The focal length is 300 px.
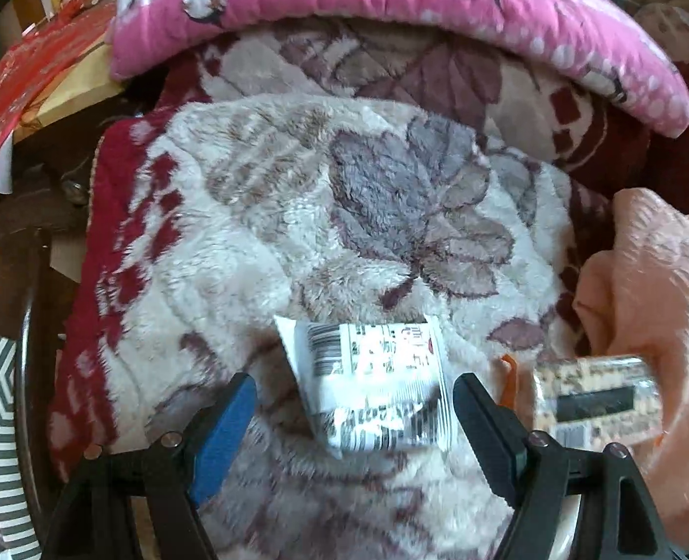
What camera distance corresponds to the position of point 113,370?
4.81 inches

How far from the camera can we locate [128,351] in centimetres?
12.5

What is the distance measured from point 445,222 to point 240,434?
0.16m

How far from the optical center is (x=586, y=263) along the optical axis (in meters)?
0.18

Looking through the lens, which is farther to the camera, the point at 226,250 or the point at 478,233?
the point at 478,233

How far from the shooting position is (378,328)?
121 mm

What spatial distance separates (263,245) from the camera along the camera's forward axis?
0.15 m

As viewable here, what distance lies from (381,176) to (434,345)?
9.8 centimetres

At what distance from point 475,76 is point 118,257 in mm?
276

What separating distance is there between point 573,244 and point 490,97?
0.447 feet

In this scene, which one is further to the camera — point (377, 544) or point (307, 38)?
point (307, 38)

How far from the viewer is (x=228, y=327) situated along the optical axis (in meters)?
0.13

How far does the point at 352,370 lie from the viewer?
0.362 ft

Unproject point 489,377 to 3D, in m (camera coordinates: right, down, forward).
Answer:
(0.077, 0.051, 0.141)

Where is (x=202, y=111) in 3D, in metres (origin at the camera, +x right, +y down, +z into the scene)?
(-0.092, -0.109, 0.157)

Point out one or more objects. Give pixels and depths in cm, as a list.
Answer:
- fleecy cream floral blanket (307,218): 15.4 cm

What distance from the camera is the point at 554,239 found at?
7.55 inches
